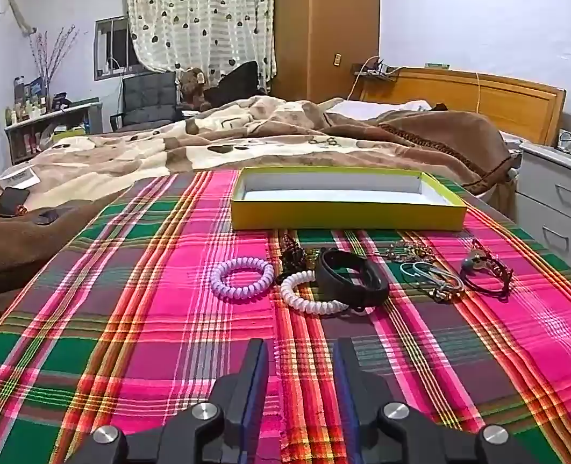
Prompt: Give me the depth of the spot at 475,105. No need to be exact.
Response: 1360 millimetres.

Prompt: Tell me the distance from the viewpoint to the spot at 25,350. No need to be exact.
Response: 179 millimetres.

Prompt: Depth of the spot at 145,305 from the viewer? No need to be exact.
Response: 240 millimetres.

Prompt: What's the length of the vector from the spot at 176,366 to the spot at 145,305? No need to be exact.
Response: 74 millimetres.

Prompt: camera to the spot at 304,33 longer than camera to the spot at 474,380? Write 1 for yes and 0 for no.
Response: 1

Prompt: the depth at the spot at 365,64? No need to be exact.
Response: 2026 millimetres.

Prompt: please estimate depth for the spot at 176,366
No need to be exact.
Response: 184 millimetres.

